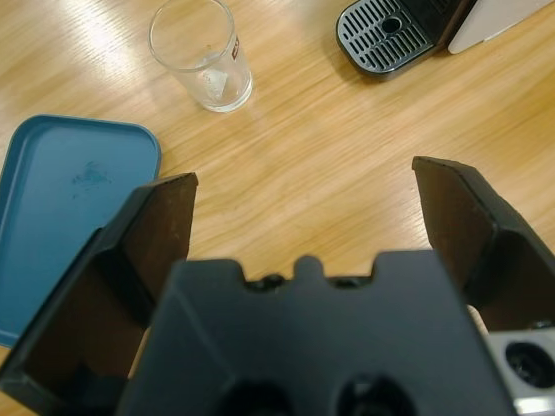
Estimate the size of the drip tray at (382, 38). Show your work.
Physical span ≈ 8.2 cm
Edge pixels: (356, 3), (403, 66)
Span in pixels = √((403 - 356)² + (66 - 3)²) = 79 px
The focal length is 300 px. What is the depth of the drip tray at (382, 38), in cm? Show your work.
Depth = focal length × physical span / span in pixels = 300 × 8.2 / 79 = 31.1 cm
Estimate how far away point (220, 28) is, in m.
0.296
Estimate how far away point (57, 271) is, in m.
0.298
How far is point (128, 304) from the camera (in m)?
0.080
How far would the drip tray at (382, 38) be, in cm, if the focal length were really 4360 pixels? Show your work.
Depth = focal length × physical span / span in pixels = 4360 × 8.2 / 79 = 452.6 cm
